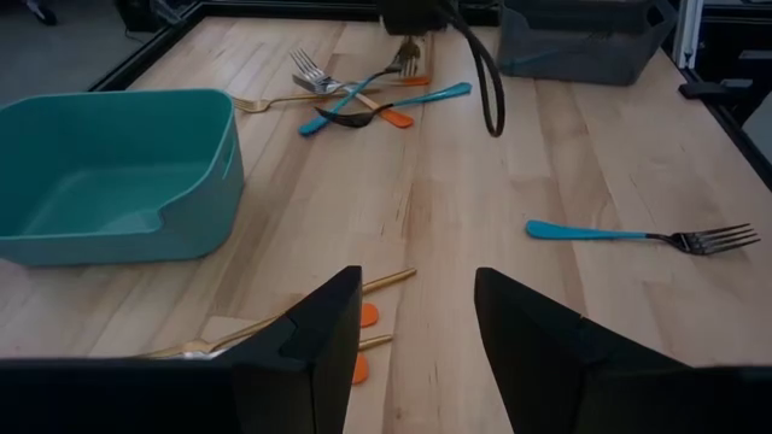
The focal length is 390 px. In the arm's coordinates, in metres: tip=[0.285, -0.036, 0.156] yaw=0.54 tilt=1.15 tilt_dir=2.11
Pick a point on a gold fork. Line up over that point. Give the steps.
Gold fork: at (250, 106)
Where the gripper would land: below the image
Gap right in the image: about -0.175 m
Gap up in the image: about 0.363 m
Image right, in the arm's axes = (cos(yaw), sin(yaw)) = (cos(0.54), sin(0.54)) = (0.858, 0.514)
Image up, in the arm's axes = (-sin(yaw), cos(yaw)) = (-0.514, 0.858)
Move = gap right * image right + gap up * image up = -0.175 * (0.858, 0.514) + 0.363 * (-0.514, 0.858) = (-0.337, 0.222) m
New position = tip + move = (0.285, -0.036) + (-0.337, 0.222) = (-0.052, 0.186) m
Distance to move = sqrt((-0.337)^2 + 0.222^2) = 0.404 m
Already lined up (within 0.02 m)? 0.404 >= 0.02, so no
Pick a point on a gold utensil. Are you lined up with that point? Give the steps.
Gold utensil: at (205, 347)
Where the gripper would land: below the image
Gap right in the image: about -0.134 m
Gap up in the image: about 0.065 m
Image right, in the arm's axes = (cos(yaw), sin(yaw)) = (cos(0.54), sin(0.54)) = (0.858, 0.514)
Image up, in the arm's axes = (-sin(yaw), cos(yaw)) = (-0.514, 0.858)
Move = gap right * image right + gap up * image up = -0.134 * (0.858, 0.514) + 0.065 * (-0.514, 0.858) = (-0.148, -0.013) m
New position = tip + move = (0.285, -0.036) + (-0.148, -0.013) = (0.137, -0.049) m
Distance to move = sqrt((-0.148)^2 + (-0.013)^2) = 0.149 m
Lined up (within 0.02 m)? 0.149 >= 0.02, so no
